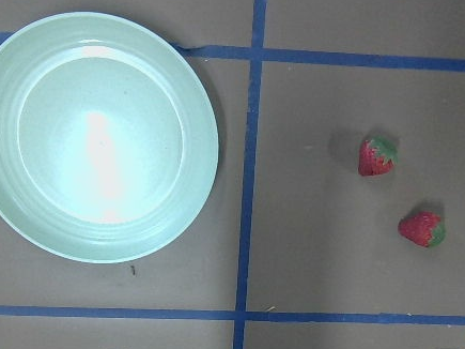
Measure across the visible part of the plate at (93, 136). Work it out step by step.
Real size ≈ 19.5 cm
Edges: (38, 246), (146, 29)
Size in the image = √((146 − 38)² + (246 − 29)²) = 242 px
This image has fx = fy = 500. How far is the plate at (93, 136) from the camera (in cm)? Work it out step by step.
Distance = focal length × real size ÷ size in the image = 500 × 19.5 ÷ 242 = 40.3 cm
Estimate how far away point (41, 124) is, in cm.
40.7
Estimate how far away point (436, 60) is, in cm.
41.4
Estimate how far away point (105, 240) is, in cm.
43.2
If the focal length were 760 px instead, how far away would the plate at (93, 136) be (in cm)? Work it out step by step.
Distance = focal length × real size ÷ size in the image = 760 × 19.5 ÷ 242 = 61.2 cm
